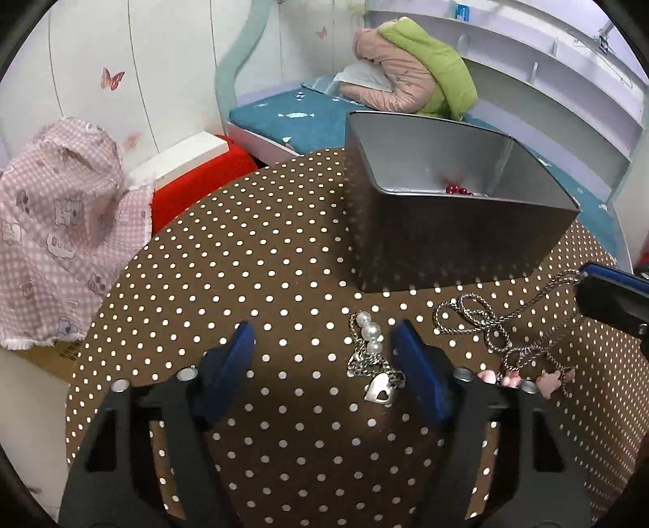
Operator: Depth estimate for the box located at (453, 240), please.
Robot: About 4.2 inches
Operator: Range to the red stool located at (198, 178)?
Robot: About 35.6 inches
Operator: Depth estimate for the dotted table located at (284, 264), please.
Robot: About 6.0 inches
